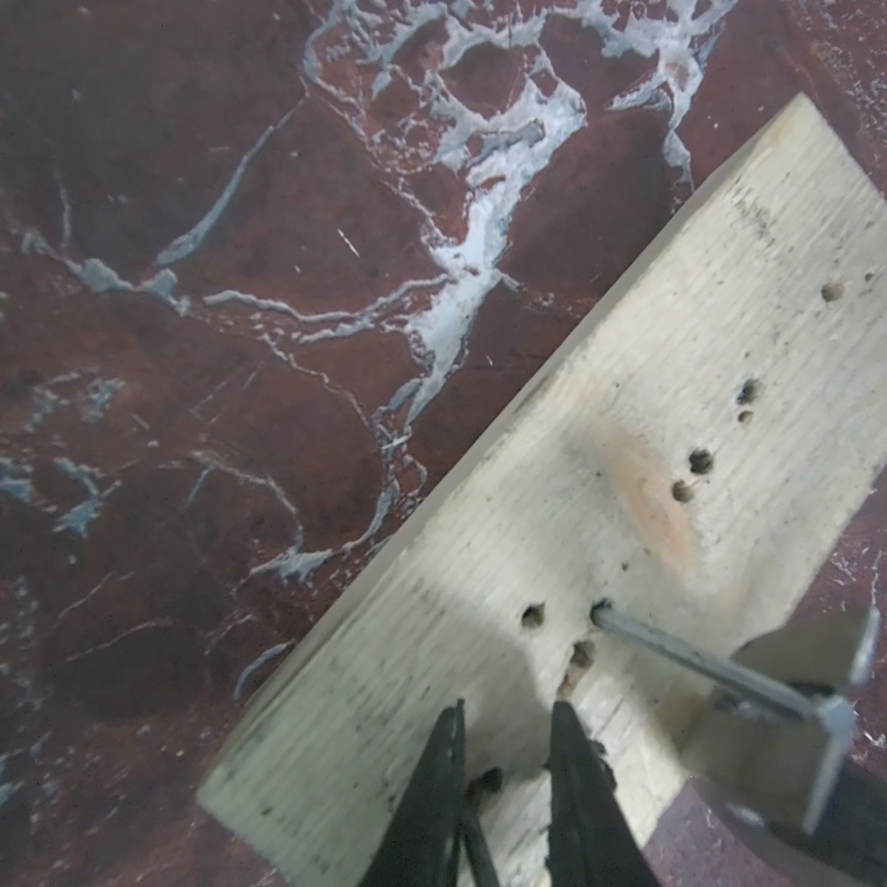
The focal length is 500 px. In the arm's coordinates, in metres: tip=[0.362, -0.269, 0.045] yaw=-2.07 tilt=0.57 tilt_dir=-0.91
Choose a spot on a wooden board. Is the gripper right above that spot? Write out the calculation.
Wooden board: pixel (784, 293)
Going straight down, the gripper lands at: (498, 709)
Error right in the picture ≈ 0.074 m
Error up in the picture ≈ 0.085 m
Picture right, in the arm's axes = (cos(yaw), sin(yaw)) = (cos(-2.07), sin(-2.07)) = (-0.479, -0.878)
Picture up, in the arm's axes = (-sin(yaw), cos(yaw)) = (0.878, -0.479)
Move = error right × picture right + error up × picture up = 0.074 × (-0.479, -0.878) + 0.085 × (0.878, -0.479) = (0.039, -0.106) m
Goal = tip + move = (0.362, -0.269) + (0.039, -0.106) = (0.401, -0.375) m
Distance to move = √(0.039² + (-0.106)²) = 0.113 m
Lined up (within 0.02 m)? 0.113 ≥ 0.02, so no
